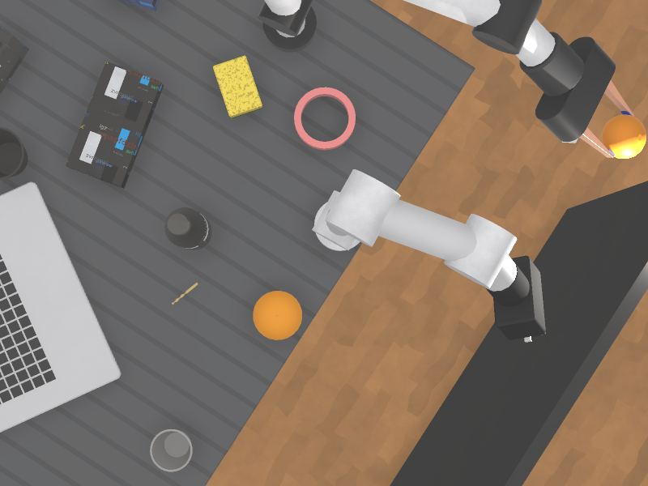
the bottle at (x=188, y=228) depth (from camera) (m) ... 1.92
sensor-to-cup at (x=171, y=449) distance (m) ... 2.12
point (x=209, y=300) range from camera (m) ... 2.13
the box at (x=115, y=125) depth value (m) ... 2.10
